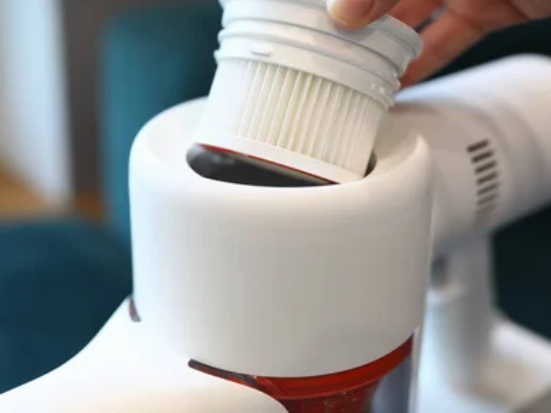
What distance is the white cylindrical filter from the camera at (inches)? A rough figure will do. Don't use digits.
seventeen inches
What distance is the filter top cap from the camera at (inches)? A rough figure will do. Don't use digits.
sixteen inches
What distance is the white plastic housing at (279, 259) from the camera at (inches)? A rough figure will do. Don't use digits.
sixteen inches
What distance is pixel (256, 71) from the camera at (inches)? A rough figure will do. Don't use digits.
seventeen inches
